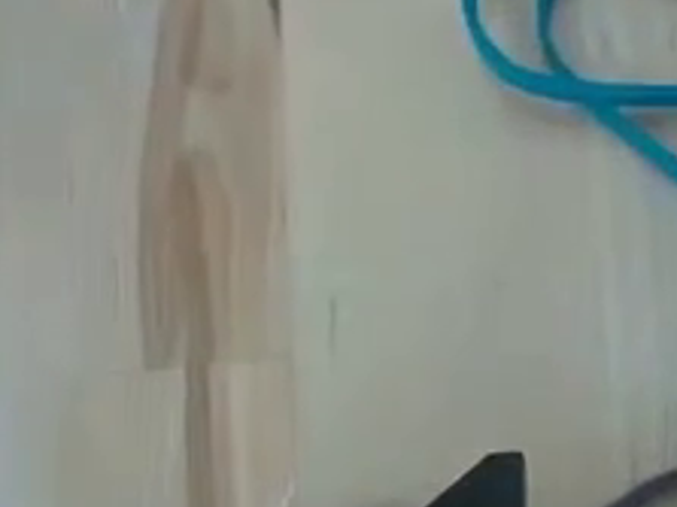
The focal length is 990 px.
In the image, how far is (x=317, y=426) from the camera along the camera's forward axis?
14.0 cm

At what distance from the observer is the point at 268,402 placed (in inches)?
5.63

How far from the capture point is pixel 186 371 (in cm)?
14.8

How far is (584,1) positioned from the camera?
143 mm

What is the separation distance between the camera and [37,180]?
16.3 centimetres

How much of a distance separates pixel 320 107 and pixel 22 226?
0.159 ft

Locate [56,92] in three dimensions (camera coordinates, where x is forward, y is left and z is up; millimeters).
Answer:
(166, 42, 24)

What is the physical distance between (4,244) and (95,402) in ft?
0.096

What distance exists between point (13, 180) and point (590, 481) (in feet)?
0.324

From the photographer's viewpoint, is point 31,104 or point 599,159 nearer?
point 599,159

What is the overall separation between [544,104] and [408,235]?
27 mm

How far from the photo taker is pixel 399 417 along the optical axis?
0.136 m

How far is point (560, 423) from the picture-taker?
0.424 ft

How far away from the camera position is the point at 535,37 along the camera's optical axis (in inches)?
5.67

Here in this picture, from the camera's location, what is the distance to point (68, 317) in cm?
15.6

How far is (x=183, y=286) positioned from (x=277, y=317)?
0.015 meters

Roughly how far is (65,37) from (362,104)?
5.0 centimetres

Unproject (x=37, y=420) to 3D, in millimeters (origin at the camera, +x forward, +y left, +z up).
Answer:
(153, 42, -24)

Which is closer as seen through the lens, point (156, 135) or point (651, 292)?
point (651, 292)

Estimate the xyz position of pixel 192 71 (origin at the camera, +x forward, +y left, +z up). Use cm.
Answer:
(16.0, 2.1, 2.7)
